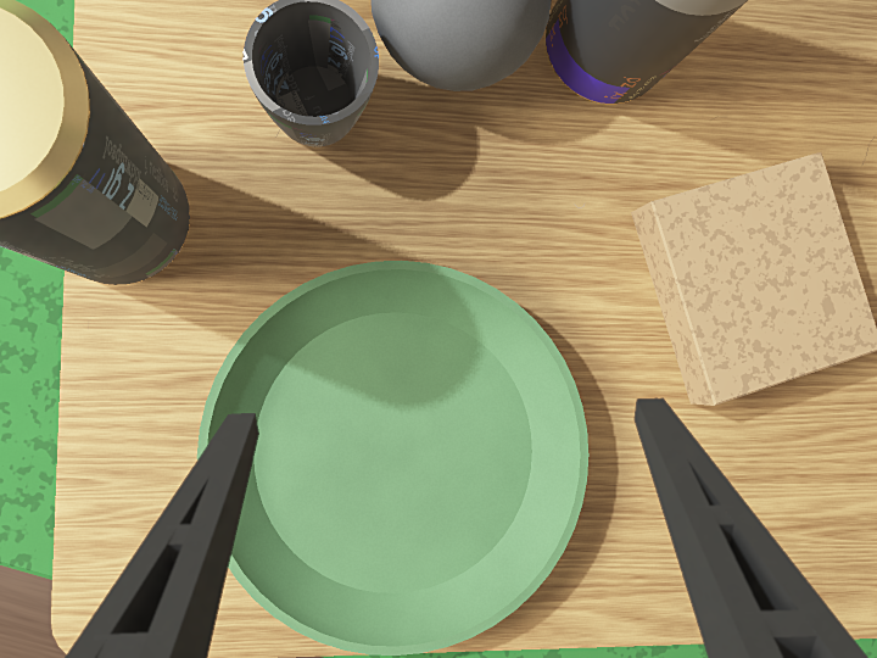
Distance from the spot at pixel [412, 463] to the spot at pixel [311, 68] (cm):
16.1 cm
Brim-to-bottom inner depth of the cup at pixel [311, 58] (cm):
4.4 cm
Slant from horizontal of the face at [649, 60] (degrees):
90 deg
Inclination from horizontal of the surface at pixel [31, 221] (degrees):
90 deg
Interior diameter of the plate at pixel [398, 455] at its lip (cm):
13.9 cm
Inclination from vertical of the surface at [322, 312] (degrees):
49 deg
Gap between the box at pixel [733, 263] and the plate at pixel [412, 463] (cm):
5.0 cm
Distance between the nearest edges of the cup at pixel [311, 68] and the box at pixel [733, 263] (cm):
11.5 cm
